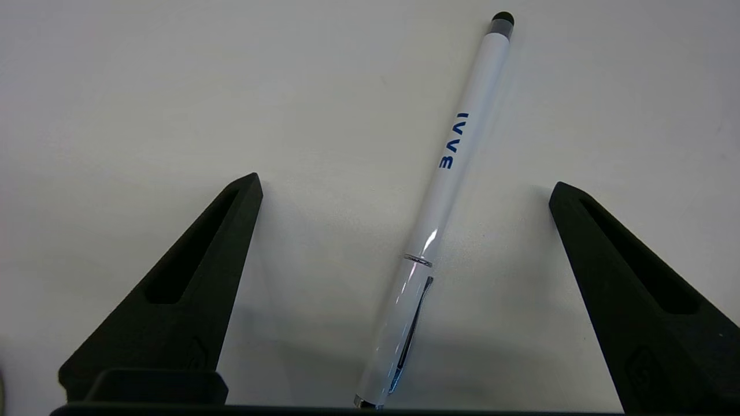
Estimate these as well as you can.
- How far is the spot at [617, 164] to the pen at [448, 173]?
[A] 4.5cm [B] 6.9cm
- [B]
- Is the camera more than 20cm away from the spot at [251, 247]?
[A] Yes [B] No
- [B]
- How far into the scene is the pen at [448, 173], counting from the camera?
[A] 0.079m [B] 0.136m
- [B]
